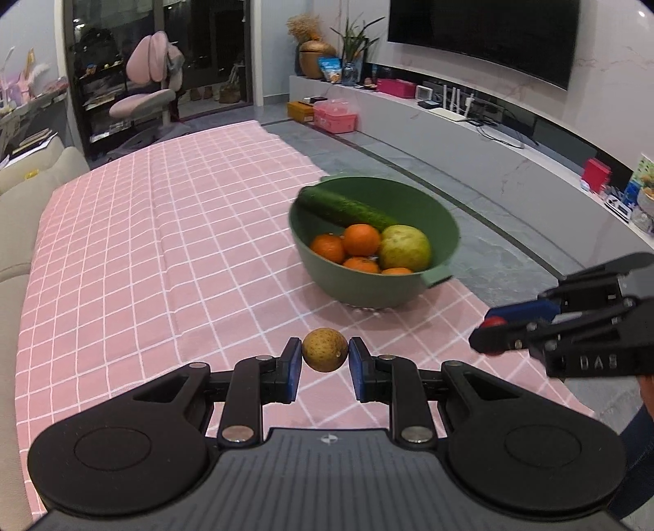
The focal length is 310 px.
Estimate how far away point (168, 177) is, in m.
0.582
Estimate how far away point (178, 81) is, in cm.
163.1
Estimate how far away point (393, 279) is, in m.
0.275
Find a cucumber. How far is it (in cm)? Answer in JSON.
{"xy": [343, 210], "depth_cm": 36.0}
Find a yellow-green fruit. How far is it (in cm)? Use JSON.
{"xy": [404, 248], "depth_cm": 34.3}
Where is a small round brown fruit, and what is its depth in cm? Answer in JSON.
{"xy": [325, 349], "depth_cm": 13.7}
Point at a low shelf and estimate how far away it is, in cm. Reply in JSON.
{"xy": [458, 136], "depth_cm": 139.1}
